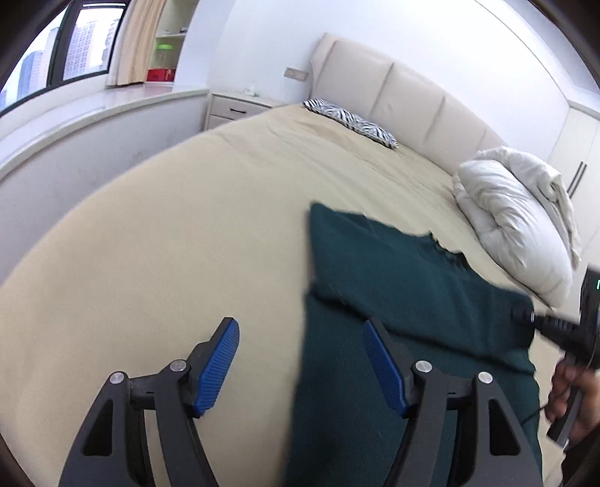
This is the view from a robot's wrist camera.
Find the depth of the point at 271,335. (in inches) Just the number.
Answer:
6
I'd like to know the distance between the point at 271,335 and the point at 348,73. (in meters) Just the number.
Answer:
1.70
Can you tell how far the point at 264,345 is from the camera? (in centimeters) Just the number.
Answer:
15
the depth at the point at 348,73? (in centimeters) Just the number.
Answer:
118
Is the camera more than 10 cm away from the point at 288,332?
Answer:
Yes.
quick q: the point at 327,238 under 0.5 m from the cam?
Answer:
Yes.
